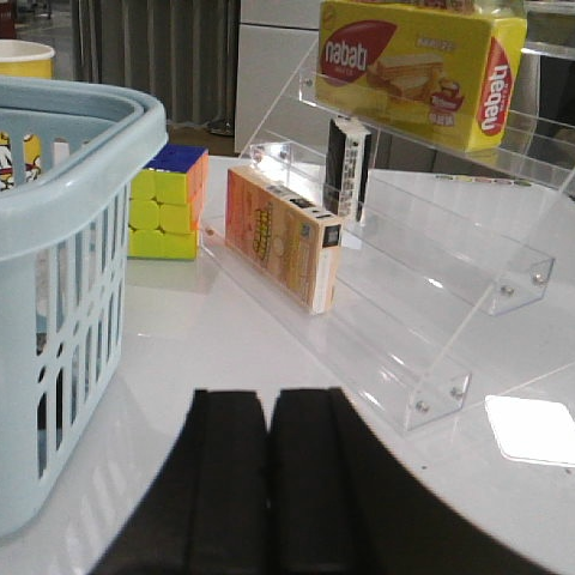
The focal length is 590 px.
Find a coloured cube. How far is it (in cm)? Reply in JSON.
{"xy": [169, 188], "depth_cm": 53.9}
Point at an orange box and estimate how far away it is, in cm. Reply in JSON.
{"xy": [430, 72], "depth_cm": 44.9}
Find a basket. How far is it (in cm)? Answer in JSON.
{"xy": [6, 282], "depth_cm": 21.1}
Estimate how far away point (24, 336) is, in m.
0.24
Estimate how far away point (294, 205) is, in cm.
48.5
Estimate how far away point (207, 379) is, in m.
0.42
